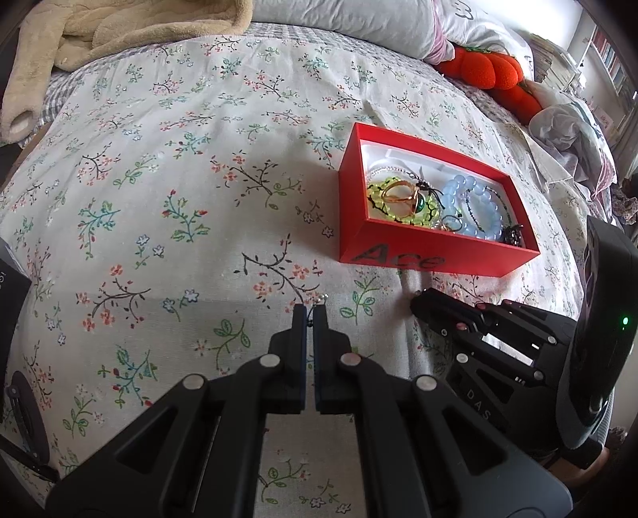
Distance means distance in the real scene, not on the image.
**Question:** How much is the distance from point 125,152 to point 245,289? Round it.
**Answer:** Around 19 cm.

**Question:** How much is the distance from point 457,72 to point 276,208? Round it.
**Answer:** Around 81 cm.

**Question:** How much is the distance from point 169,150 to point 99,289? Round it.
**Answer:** Around 14 cm.

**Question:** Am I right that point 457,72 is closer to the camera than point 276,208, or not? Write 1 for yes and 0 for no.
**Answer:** 0

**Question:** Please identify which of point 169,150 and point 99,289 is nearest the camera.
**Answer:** Point 99,289.

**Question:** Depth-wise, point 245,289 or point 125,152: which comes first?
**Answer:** Point 245,289.

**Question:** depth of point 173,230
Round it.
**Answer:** Around 15 cm.

